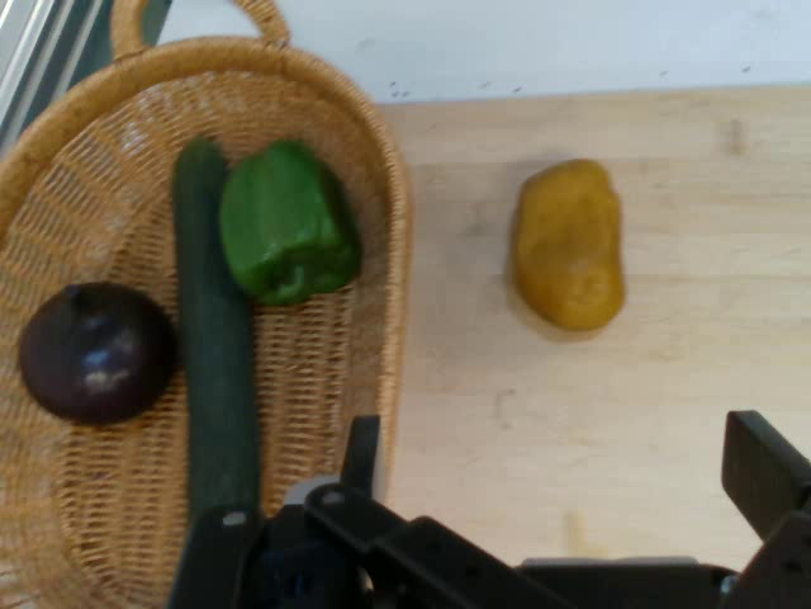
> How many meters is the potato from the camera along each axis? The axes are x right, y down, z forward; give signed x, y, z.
(0.081, -0.030, 0.388)
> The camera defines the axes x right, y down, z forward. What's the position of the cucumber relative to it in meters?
(-0.100, 0.028, 0.406)
